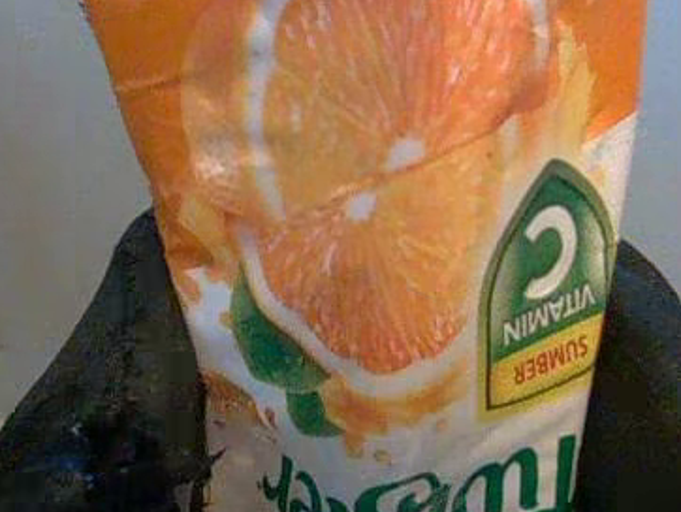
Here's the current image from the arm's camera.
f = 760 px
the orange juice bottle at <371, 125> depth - 0.06 meters
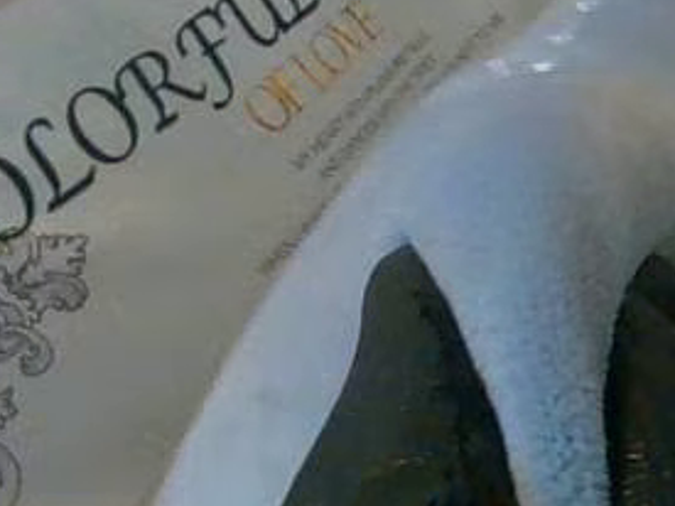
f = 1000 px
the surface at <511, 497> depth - 0.06 meters
